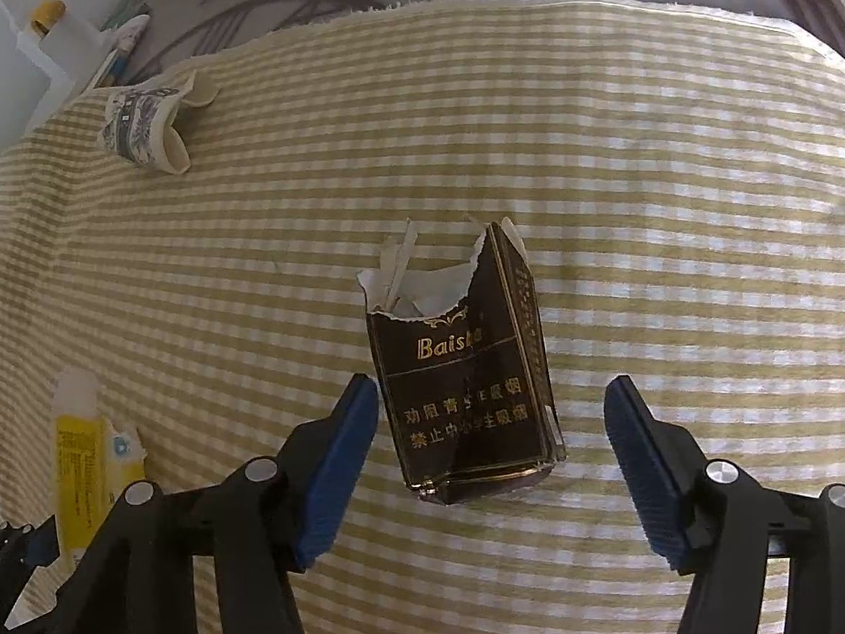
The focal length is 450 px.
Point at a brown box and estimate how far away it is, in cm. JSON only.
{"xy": [463, 375], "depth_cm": 11.5}
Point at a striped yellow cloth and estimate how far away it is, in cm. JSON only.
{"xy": [711, 192], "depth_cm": 14.9}
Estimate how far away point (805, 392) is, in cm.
11.9
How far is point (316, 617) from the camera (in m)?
0.121
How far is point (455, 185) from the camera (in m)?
0.170
